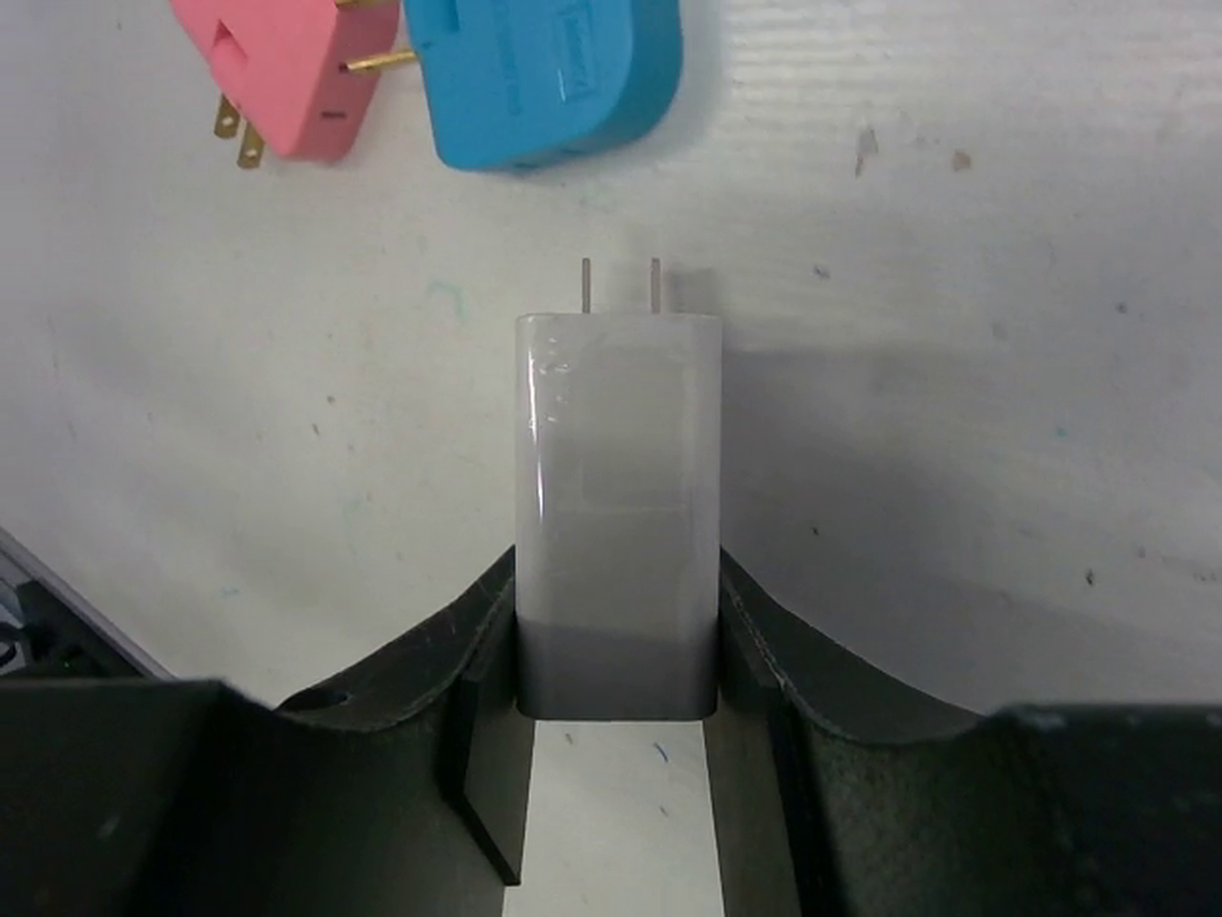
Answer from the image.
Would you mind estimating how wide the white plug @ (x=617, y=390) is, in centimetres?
Approx. 3.0 cm.
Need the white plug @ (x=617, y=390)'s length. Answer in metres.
Approx. 0.060 m.
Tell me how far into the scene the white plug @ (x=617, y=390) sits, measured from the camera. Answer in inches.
Approx. 4.3 in.
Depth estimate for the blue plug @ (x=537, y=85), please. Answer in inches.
Approx. 5.3 in.
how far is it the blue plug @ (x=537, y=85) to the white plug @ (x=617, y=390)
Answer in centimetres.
Approx. 6.5 cm.
